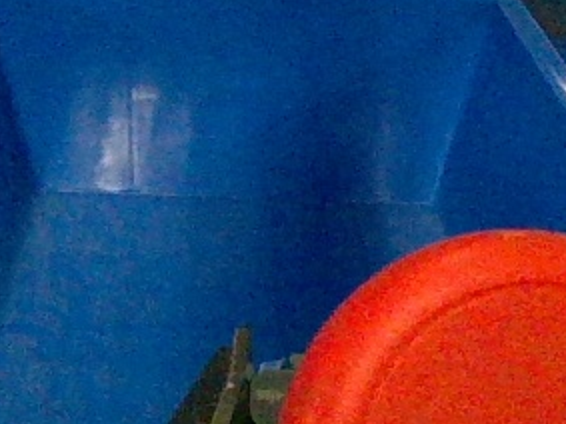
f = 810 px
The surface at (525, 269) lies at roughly 64 mm from the camera.
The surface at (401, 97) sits 555 mm from the camera.
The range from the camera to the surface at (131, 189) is 590 mm.
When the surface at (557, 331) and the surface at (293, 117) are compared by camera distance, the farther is the surface at (293, 117).
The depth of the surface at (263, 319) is 509 mm.
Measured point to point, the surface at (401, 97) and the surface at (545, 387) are 507 mm apart.
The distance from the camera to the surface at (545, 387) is 61 mm.
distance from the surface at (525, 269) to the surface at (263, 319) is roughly 450 mm
